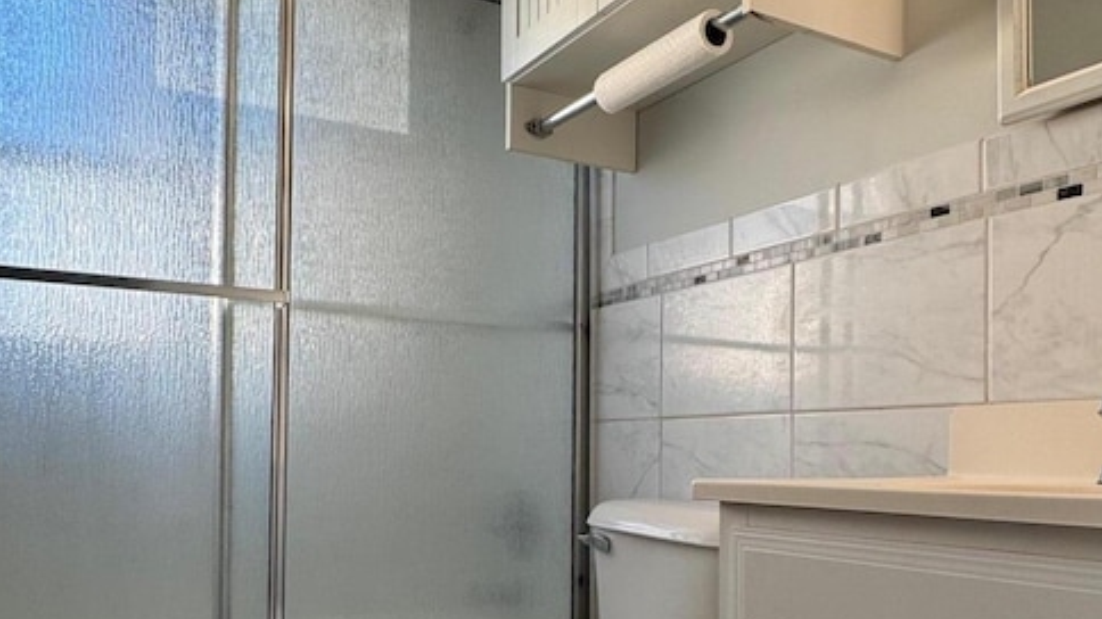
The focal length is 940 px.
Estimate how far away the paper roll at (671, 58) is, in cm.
147.7
